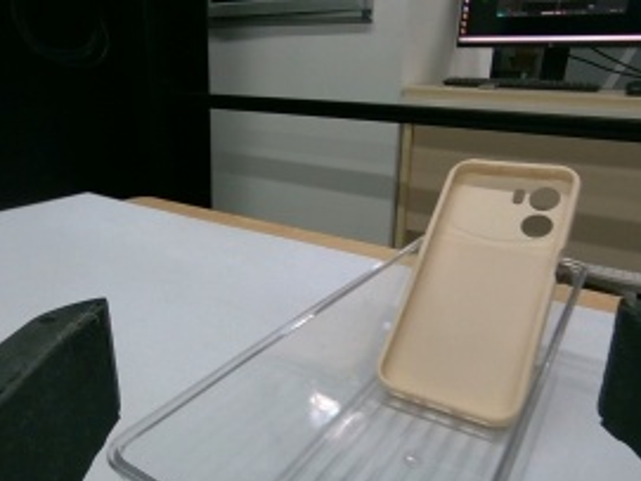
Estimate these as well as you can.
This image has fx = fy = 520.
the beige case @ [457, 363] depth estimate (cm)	28.4
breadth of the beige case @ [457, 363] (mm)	77
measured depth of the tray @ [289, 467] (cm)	23.8
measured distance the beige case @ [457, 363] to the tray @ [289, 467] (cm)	11.0
